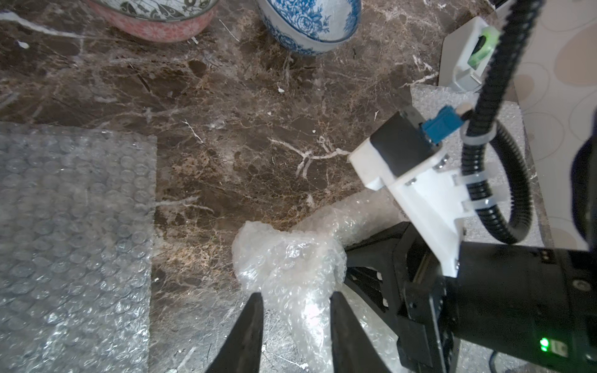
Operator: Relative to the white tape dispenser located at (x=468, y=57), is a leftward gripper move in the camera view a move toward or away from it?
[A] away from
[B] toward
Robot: A
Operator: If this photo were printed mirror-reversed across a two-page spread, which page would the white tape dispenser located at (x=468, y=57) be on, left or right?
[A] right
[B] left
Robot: B
